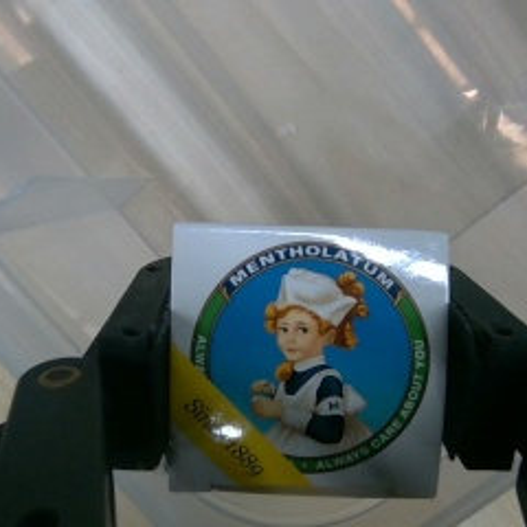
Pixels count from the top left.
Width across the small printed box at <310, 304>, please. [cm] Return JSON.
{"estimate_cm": 4.7}

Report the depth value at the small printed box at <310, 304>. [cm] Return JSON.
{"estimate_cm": 8.2}

